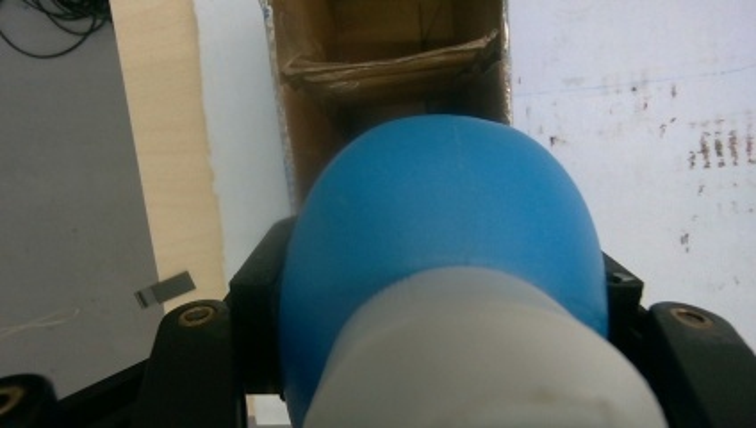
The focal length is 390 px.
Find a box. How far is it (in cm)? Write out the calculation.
Pixel: (423, 65)
Edges: (278, 104), (507, 69)
Size in pixels = √((507 − 278)² + (104 − 69)²) = 232 px
Real size ≈ 10.3 cm
Distance from the camera = focal length × real size ÷ size in pixels = 390 × 10.3 ÷ 232 = 17.3 cm
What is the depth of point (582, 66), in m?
0.32
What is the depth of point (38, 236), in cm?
110.6
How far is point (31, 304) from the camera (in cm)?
113.3
